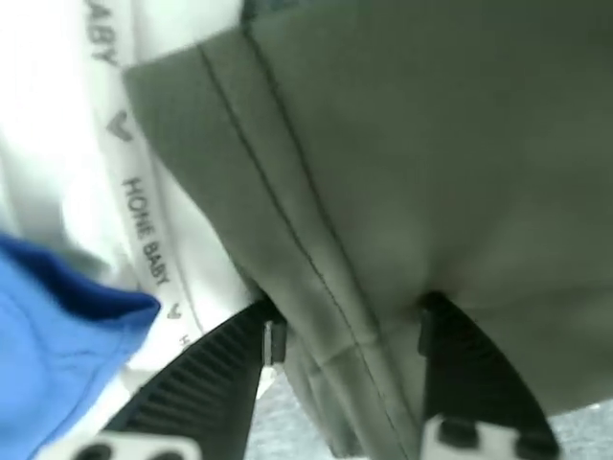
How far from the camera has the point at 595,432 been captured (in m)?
0.210

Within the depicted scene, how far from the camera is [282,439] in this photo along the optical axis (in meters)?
0.171

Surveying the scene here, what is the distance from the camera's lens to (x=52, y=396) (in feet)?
0.340

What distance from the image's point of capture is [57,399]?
10.4cm

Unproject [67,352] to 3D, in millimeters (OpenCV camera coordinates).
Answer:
(-52, 27, 95)

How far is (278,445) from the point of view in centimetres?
17.4

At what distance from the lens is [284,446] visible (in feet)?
0.575

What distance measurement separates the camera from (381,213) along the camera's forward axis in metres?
0.110

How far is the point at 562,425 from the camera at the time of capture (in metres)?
0.198

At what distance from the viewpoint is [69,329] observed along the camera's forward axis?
0.091 meters
